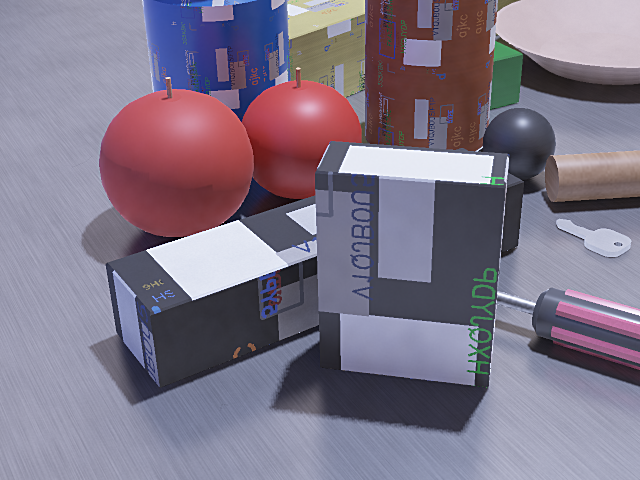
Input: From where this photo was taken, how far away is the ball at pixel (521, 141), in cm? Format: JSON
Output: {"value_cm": 52.0}
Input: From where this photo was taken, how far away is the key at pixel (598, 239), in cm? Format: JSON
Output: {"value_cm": 48.3}
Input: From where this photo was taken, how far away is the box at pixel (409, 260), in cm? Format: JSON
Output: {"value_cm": 36.9}
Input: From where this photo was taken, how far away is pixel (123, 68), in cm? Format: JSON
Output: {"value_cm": 70.9}
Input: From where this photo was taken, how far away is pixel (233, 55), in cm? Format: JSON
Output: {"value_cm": 53.6}
